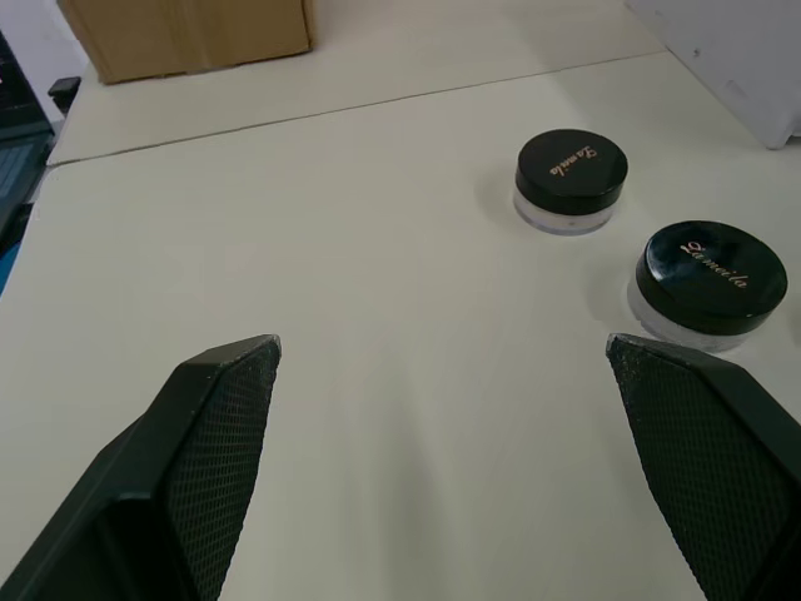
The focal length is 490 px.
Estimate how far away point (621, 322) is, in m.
0.208
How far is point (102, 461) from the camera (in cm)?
6.0
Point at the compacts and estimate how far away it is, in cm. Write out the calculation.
Position in the image: (571, 179)
Edge pixels: (515, 174), (621, 189)
Size in pixels = √((621 − 515)² + (189 − 174)²) = 107 px
Physical size ≈ 5.0 cm
Distance = focal length × physical size / size in pixels = 490 × 5.0 / 107 = 22.9 cm
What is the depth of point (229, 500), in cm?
7.2
